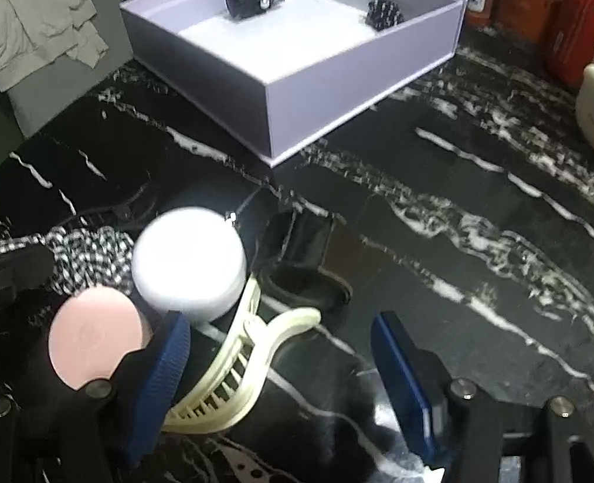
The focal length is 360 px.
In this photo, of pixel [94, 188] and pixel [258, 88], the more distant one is pixel [94, 188].
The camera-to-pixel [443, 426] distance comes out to seven centimetres.
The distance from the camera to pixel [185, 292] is fourteen centimetres.
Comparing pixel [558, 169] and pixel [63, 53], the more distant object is pixel [63, 53].
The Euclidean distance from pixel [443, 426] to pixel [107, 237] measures sixteen centimetres.
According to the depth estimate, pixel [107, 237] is sixteen centimetres from the camera.
